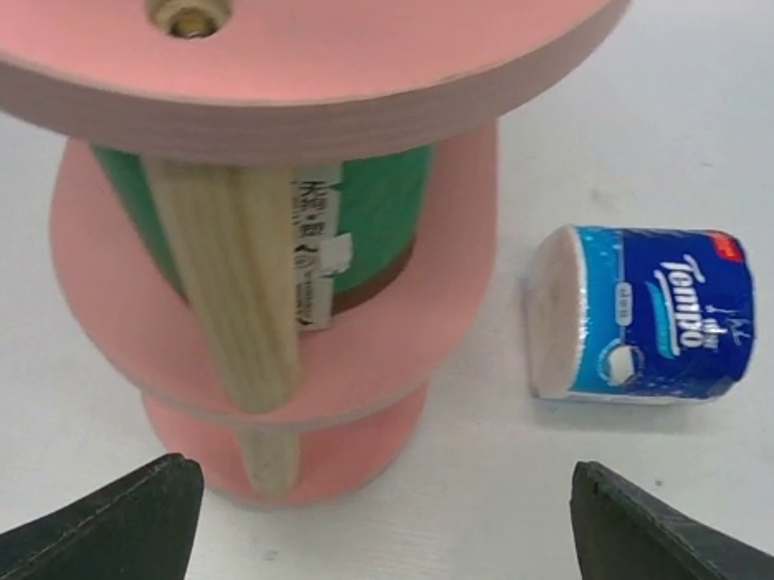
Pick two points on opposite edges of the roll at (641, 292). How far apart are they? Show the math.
True span: about 10.2 cm
Edge pixels: (636, 401), (644, 230)
Apparent span = sqrt((644 - 636)^2 + (401 - 230)^2) = 171 px
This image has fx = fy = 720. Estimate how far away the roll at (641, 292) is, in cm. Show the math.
Distance = focal length * true span / apparent span = 720 * 10.2 / 171 = 42.9 cm
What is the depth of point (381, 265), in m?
0.258
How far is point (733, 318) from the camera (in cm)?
41.1
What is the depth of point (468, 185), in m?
0.304
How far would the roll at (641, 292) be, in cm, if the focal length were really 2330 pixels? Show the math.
Distance = focal length * true span / apparent span = 2330 * 10.2 / 171 = 139.0 cm
